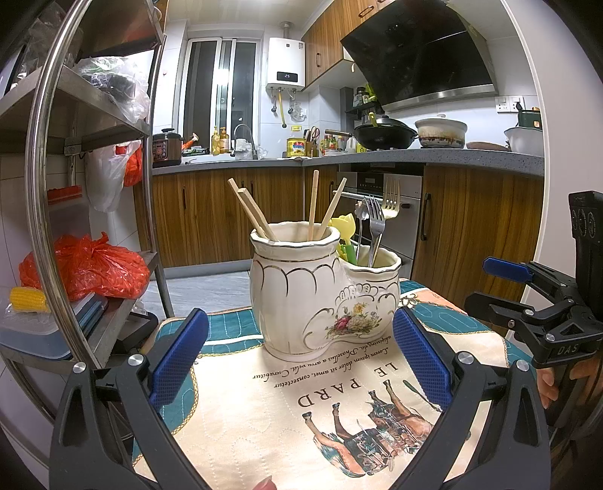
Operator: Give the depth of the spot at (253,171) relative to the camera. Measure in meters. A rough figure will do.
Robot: It's about 1.46 meters away.
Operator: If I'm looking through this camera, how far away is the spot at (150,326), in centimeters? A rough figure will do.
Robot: Maybe 65 centimeters.
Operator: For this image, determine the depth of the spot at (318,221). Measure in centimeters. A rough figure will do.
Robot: Somewhere near 144 centimeters.
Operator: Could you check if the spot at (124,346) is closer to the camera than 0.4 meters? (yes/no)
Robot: no
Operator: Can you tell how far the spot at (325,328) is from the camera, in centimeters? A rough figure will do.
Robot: Roughly 21 centimeters from the viewpoint.
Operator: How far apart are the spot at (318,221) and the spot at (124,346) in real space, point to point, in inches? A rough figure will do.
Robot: They're about 48 inches apart.
